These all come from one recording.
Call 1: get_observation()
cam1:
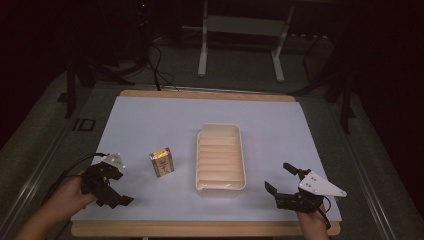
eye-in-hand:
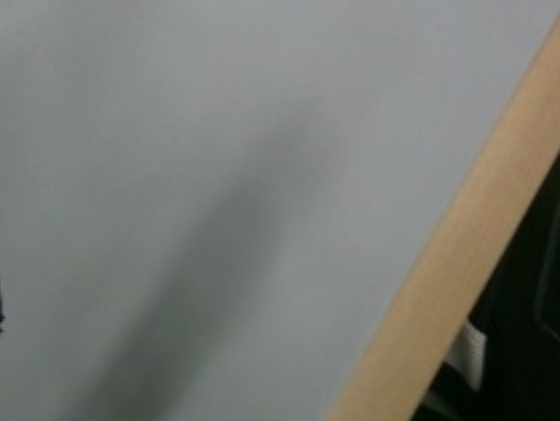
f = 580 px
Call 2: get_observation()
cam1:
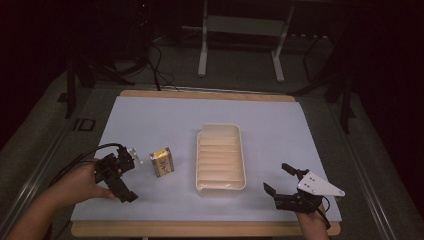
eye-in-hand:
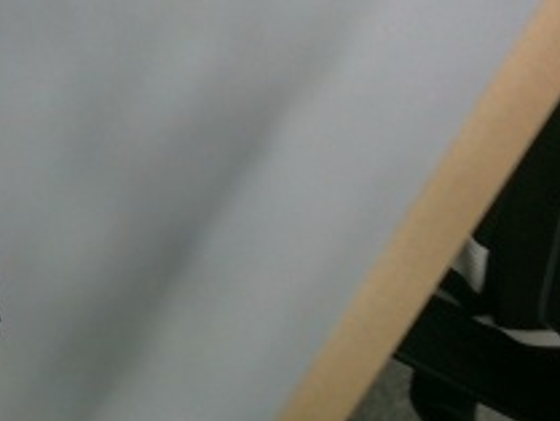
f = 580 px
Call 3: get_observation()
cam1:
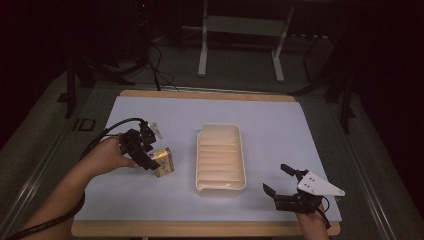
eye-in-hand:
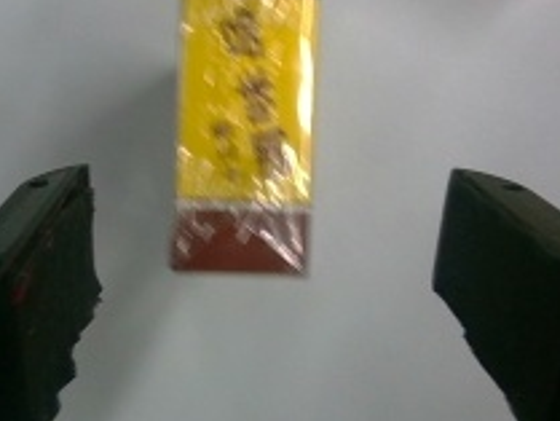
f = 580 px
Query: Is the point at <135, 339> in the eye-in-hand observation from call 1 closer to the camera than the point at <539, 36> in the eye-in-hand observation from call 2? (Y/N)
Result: Y.
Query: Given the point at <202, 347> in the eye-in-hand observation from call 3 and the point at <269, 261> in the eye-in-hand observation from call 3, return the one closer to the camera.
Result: point at <269, 261> in the eye-in-hand observation from call 3
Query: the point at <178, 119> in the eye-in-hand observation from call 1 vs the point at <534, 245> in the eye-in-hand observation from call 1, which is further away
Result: point at <534, 245> in the eye-in-hand observation from call 1
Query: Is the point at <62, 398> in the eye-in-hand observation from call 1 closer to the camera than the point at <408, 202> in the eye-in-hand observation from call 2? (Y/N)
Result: Y.
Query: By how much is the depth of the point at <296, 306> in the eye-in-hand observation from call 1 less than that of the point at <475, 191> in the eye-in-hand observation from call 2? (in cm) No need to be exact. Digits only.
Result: 3
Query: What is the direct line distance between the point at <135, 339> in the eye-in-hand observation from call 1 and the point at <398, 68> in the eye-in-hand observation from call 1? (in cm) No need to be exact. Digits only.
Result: 12
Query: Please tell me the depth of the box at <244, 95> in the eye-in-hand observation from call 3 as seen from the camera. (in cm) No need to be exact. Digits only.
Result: 10
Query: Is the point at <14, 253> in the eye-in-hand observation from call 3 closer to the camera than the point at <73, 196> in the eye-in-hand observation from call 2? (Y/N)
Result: Y.
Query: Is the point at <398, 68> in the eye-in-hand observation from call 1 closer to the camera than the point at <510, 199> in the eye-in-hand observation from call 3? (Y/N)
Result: N.
